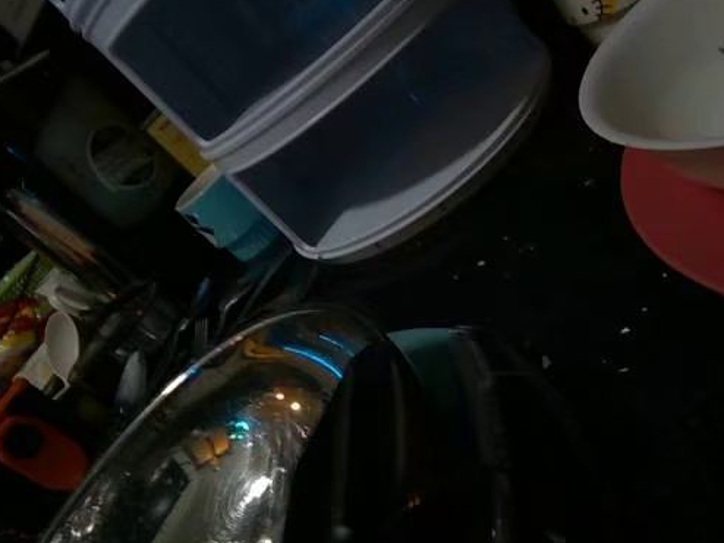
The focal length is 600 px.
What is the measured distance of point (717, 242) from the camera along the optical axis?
0.616ft

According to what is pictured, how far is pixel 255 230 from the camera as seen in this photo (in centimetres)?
55.3

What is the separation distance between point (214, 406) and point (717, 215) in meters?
0.18

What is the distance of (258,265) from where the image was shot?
0.53 m

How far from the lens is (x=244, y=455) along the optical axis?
0.638ft

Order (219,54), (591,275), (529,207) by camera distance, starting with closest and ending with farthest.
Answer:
(591,275), (529,207), (219,54)

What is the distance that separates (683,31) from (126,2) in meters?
0.28

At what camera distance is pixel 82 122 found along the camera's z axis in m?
0.57

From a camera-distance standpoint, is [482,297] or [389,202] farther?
[389,202]

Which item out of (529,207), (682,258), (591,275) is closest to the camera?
(682,258)

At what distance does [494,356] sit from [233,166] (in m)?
0.32

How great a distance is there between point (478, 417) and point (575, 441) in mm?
12

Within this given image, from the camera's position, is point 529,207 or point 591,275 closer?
point 591,275

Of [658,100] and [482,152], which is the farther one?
[482,152]

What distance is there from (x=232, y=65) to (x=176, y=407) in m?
0.28

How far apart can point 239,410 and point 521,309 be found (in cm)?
12.8

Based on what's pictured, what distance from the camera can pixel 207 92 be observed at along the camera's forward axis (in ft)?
1.29

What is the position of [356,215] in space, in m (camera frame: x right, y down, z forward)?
(-0.004, -0.039, 0.416)

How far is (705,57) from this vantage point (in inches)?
9.55

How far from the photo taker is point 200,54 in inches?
15.63

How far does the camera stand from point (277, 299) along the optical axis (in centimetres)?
45.2

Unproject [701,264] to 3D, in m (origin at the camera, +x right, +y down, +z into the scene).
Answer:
(0.105, -0.002, 0.181)

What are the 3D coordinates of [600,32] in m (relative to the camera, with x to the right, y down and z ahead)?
(0.146, -0.147, 0.359)
